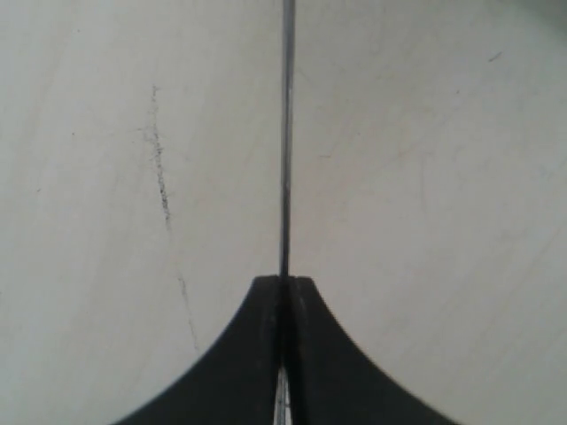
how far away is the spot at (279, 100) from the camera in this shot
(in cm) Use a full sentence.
The z-distance from the camera to the spot at (279, 100) is 17.8 cm.
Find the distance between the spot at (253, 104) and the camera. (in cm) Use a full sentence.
The camera is separated from the spot at (253, 104) by 18.1 cm.
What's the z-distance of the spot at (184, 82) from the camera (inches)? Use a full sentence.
The distance from the camera to the spot at (184, 82) is 7.2 in.
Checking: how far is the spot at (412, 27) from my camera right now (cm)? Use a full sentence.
Measured from the camera, the spot at (412, 27) is 16.2 cm away.
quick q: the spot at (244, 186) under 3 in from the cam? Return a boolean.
False
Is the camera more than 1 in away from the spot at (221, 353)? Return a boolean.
True
